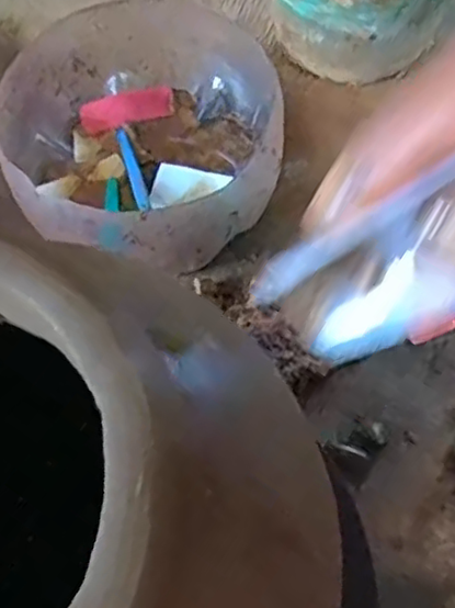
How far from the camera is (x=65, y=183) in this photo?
65.8cm

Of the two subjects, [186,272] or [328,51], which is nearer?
[186,272]

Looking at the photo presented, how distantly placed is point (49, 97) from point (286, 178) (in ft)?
0.80

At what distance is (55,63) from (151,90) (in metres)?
0.10

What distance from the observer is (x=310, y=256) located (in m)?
0.14

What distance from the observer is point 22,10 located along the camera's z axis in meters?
0.82

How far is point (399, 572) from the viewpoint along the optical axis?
523 mm

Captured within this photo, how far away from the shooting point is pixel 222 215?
0.55 metres

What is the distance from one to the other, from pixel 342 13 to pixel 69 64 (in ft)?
0.86

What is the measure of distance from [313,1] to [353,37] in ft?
0.19

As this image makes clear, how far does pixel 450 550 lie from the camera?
0.53m

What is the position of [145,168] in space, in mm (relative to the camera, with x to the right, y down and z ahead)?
(-80, -131, 669)

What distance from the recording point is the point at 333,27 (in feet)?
2.15

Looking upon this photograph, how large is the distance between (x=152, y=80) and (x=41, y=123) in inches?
5.11

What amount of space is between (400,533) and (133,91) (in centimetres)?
48.4

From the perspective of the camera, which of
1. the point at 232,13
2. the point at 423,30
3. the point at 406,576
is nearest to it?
the point at 406,576

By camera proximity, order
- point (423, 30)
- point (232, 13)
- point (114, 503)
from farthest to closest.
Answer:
point (232, 13)
point (423, 30)
point (114, 503)

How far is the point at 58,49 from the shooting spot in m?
0.65

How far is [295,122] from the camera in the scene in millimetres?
719

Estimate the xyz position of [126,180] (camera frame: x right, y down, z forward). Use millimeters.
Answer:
(-96, -118, 661)

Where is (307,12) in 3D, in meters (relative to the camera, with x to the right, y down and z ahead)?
(0.074, -0.272, 0.652)

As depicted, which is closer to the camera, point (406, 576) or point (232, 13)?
point (406, 576)
